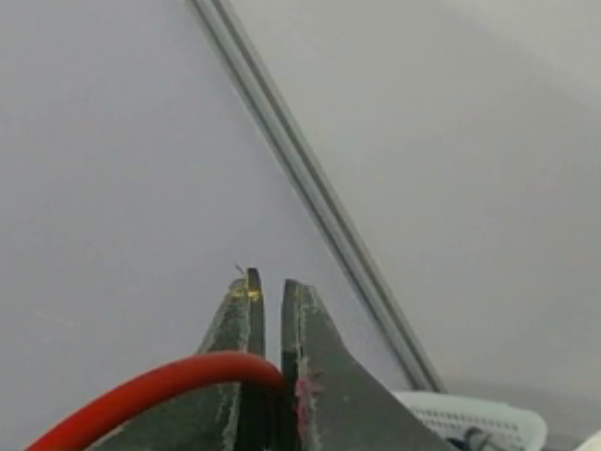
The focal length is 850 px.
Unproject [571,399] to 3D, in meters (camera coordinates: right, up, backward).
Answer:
(0.309, -0.198, -0.984)

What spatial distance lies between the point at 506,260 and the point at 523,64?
0.245 metres

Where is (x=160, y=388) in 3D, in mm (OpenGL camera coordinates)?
(-16, -18, -96)

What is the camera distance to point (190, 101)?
92.2cm

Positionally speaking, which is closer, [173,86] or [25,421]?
[25,421]

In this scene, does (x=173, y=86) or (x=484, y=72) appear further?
(x=173, y=86)

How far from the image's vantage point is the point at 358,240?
1044mm

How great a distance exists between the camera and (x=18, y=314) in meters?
0.798

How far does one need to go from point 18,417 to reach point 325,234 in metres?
0.414

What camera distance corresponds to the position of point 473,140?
827 millimetres

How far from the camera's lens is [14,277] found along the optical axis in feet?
2.608

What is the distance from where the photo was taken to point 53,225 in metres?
0.821

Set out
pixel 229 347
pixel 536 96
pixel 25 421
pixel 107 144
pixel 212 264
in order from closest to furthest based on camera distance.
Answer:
1. pixel 229 347
2. pixel 536 96
3. pixel 25 421
4. pixel 107 144
5. pixel 212 264

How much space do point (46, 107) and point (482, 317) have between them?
21.02 inches

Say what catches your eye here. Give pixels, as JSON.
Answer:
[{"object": "red cable", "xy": [140, 395]}]

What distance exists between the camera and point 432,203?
92.1cm

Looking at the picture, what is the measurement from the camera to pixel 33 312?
31.79 inches
